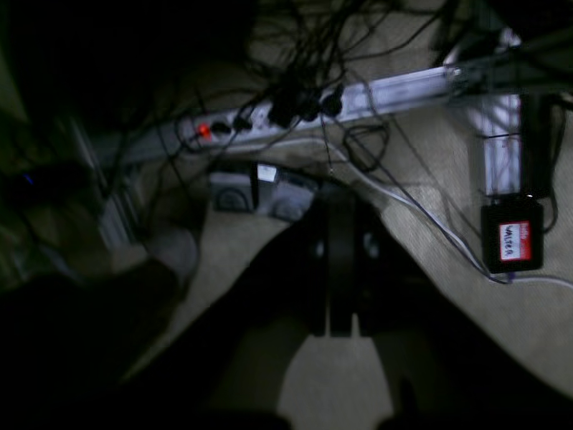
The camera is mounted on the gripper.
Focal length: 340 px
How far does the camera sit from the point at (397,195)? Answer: 67.5cm
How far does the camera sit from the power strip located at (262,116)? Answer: 60.1cm
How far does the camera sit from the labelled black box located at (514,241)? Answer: 56.1cm
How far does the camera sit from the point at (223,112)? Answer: 62.5cm
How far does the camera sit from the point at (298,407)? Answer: 90.8cm
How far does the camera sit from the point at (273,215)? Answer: 72.1cm
